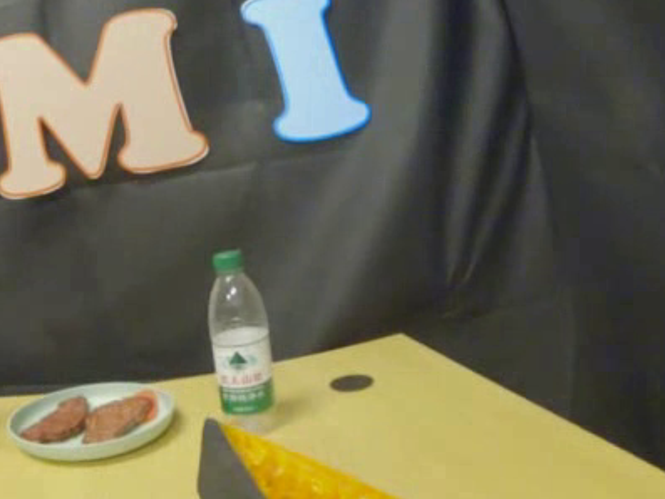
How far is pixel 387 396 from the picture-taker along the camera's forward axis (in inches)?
27.65

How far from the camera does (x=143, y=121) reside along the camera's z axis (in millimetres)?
904

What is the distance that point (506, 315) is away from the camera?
3.496ft

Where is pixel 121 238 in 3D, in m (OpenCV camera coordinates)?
(-0.368, -0.021, 0.912)

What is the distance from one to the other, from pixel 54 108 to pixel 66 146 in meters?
0.087

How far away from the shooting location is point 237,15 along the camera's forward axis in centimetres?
94.0

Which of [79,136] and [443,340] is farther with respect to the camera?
[443,340]

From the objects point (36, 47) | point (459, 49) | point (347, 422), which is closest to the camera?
point (347, 422)

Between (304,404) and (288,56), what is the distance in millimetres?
680

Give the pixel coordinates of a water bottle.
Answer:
(240,335)

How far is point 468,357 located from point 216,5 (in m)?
0.896

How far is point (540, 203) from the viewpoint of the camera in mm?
1065

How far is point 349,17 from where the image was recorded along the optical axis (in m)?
0.985

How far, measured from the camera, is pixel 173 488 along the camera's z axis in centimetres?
49.6

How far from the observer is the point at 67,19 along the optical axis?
2.820 ft

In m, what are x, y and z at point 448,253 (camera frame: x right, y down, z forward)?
(0.223, 0.011, 1.026)

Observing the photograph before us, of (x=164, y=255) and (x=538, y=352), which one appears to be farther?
(x=538, y=352)

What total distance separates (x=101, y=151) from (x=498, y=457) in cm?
82.7
